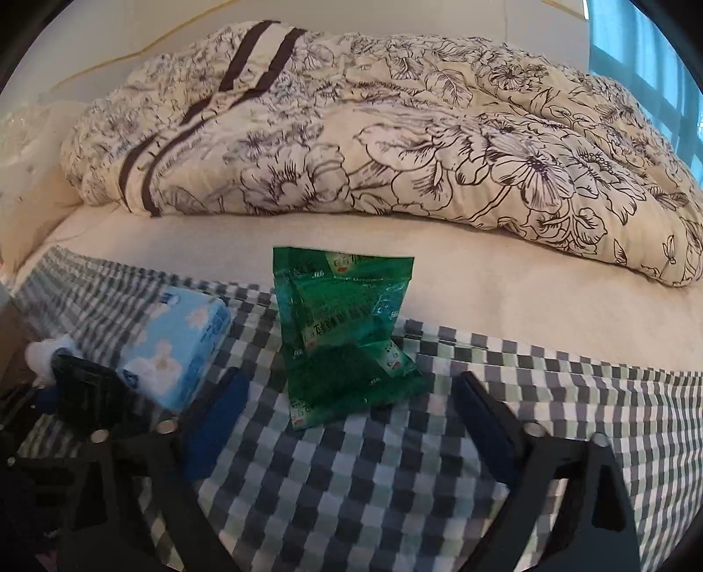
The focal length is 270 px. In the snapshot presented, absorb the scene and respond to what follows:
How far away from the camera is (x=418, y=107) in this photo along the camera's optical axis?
245 mm

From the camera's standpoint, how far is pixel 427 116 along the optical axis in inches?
8.27

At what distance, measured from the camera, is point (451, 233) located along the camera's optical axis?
0.707 ft

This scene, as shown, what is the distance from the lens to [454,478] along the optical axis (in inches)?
3.68

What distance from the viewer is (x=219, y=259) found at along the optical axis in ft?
0.700

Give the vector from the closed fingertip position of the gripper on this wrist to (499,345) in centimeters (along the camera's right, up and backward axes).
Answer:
(8.0, 0.9, -0.2)

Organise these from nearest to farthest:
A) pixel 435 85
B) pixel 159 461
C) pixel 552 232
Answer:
pixel 159 461, pixel 552 232, pixel 435 85

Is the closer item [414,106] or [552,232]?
[552,232]

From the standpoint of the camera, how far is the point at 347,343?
0.117 m

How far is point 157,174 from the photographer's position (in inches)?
10.60

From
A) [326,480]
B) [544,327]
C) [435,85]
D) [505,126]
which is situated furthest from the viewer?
[435,85]

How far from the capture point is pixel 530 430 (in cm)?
6.4

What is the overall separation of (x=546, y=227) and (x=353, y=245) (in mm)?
165

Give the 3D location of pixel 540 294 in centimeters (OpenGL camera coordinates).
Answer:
(13.8, 0.1, -16.3)

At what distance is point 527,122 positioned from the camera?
0.232 m

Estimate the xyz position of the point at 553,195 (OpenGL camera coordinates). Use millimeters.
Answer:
(164, 81, -163)

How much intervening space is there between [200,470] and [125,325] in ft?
0.546

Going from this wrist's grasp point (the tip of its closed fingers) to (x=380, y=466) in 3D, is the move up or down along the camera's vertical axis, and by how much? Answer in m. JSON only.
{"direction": "down", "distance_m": 0.038}

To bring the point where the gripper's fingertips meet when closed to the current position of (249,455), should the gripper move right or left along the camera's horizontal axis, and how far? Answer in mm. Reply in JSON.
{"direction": "left", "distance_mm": 49}

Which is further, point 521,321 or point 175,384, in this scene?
point 521,321

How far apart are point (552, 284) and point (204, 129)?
0.473 meters

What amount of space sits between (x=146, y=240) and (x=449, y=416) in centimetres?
35.1

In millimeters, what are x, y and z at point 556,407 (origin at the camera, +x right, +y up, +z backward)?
(105, -57, -101)

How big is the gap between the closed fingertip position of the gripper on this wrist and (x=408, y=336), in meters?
0.035

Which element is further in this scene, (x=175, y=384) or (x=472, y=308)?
(x=472, y=308)

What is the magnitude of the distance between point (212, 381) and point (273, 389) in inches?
1.47

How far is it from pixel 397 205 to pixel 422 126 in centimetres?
7.8
